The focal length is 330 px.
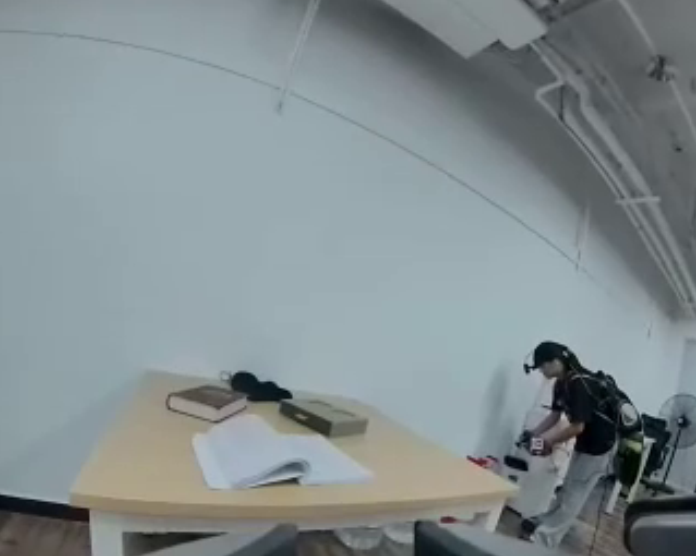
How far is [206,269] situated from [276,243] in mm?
325

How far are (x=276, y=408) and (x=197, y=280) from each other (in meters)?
0.644

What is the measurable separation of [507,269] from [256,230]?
168.3 cm

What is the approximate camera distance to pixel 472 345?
6.597 ft

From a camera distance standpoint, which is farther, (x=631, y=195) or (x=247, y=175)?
(x=631, y=195)

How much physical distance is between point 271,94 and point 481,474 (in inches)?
69.62

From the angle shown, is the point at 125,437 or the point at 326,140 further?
the point at 326,140

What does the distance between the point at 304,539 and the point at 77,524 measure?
1.094 meters

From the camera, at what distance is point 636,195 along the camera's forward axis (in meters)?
2.402

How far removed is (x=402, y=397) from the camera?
68.81 inches

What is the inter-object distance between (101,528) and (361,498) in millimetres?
447

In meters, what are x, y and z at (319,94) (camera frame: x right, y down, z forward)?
(-0.139, -0.931, 1.650)

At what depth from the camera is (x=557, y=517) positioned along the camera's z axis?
1745 millimetres

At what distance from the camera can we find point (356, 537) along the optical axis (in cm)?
131.9

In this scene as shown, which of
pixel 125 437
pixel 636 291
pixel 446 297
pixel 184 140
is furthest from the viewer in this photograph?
pixel 636 291

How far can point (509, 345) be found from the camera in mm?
2189

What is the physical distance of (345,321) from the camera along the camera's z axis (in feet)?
5.300

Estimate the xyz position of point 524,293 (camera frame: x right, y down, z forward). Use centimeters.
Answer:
(130.1, 6.8, 229.4)

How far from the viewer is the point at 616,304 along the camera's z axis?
3138 mm

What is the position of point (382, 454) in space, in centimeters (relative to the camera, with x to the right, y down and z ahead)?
(9.8, 47.8, 80.5)

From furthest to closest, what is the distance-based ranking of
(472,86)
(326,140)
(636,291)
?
(636,291) → (472,86) → (326,140)

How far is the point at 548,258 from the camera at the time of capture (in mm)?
2476

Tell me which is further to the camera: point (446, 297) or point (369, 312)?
point (446, 297)
